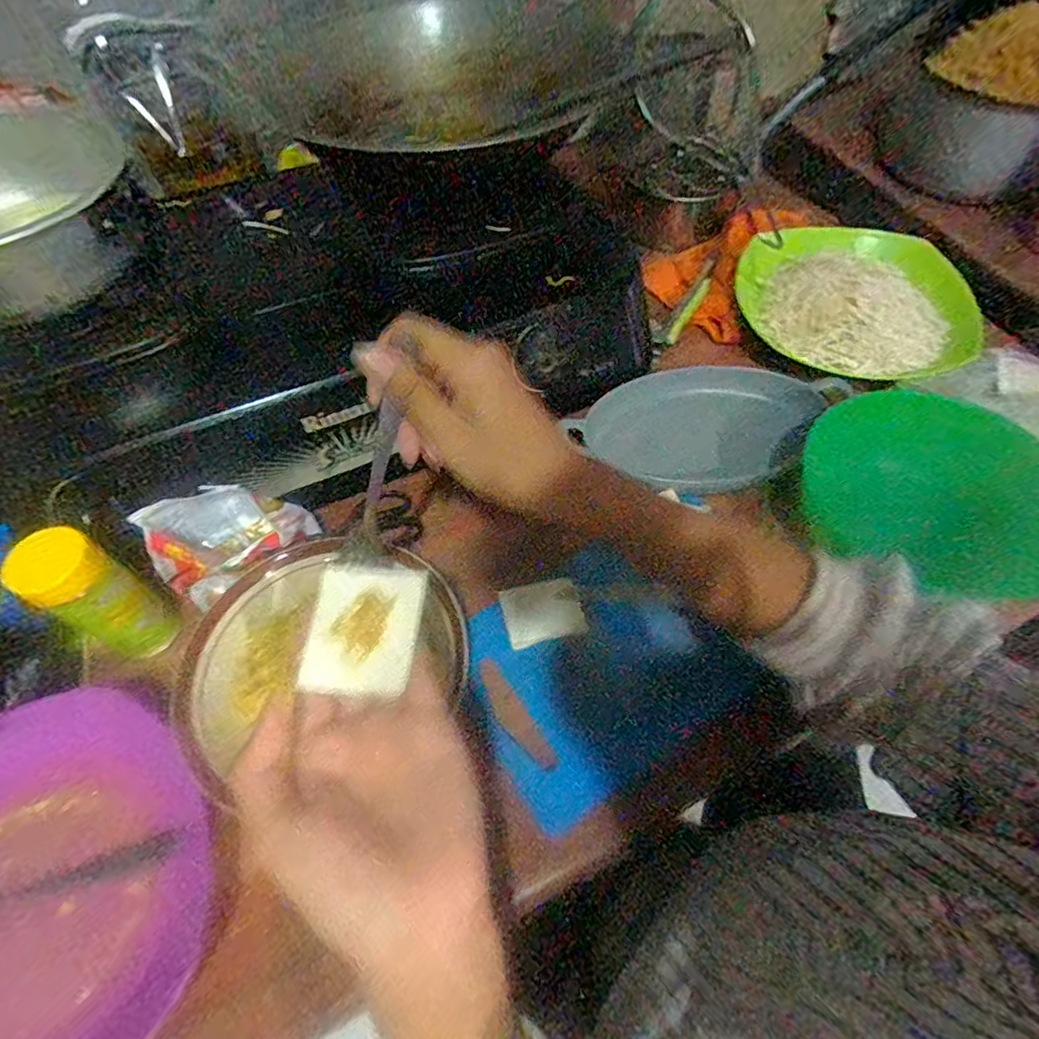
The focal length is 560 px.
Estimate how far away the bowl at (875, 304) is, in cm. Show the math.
Edge pixels: (734, 295), (981, 312)
Physical size: about 24.8 cm
Size in the image = sqrt((981 - 734)^2 + (312 - 295)^2) = 248 px
Depth = focal length * physical size / size in the image = 560 * 24.8 / 248 = 56.0 cm
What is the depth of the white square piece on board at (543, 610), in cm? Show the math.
Edge pixels: (504, 622), (582, 602)
Physical size: about 5.8 cm
Size in the image = sqrt((582 - 504)^2 + (622 - 602)^2) = 81 px
Depth = focal length * physical size / size in the image = 560 * 5.8 / 81 = 40.1 cm
